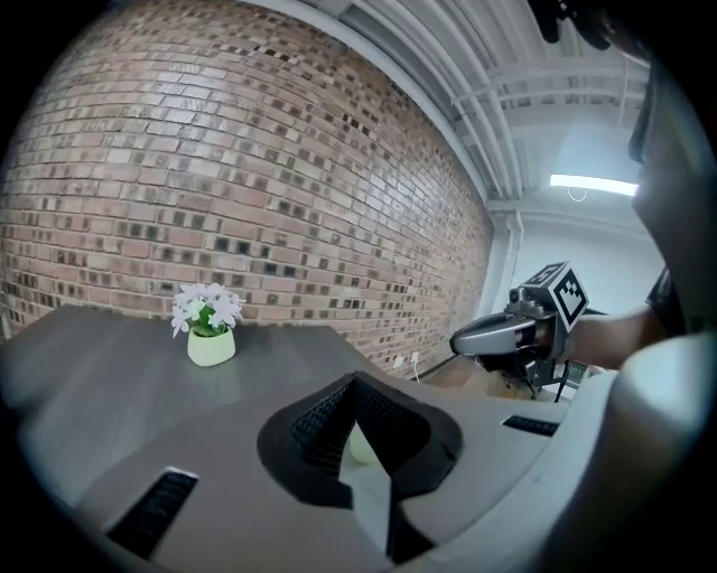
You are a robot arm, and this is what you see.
estimated depth of the surface at (x=241, y=417) (cm): 23
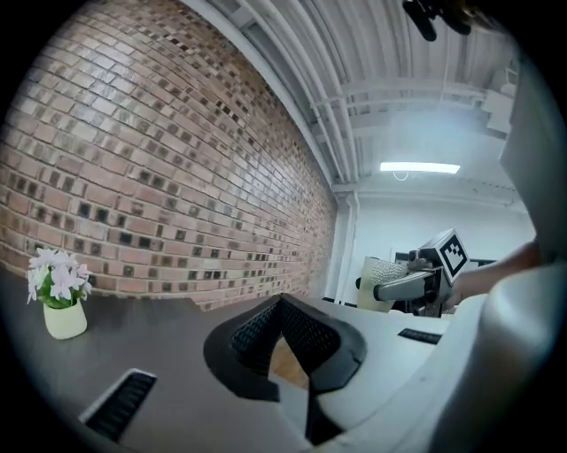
estimated depth of the cup at pixel (x=379, y=281) (cm): 16
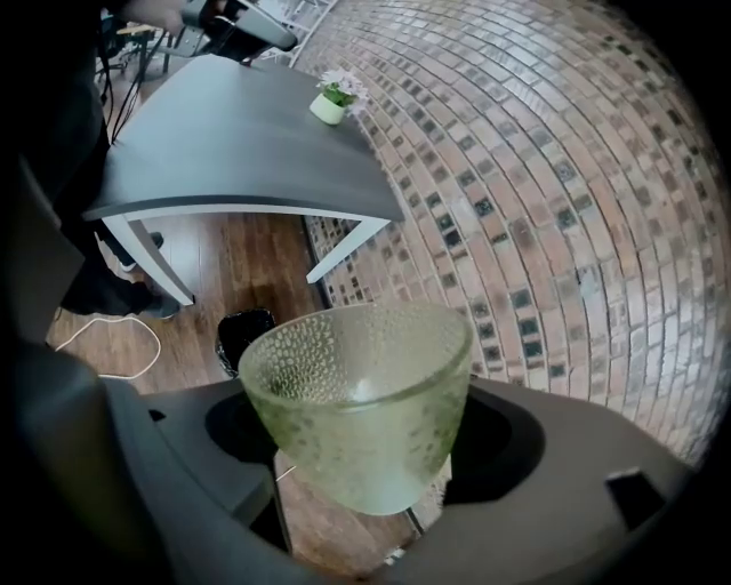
estimated depth of the surface at (x=409, y=255) (cm): 60
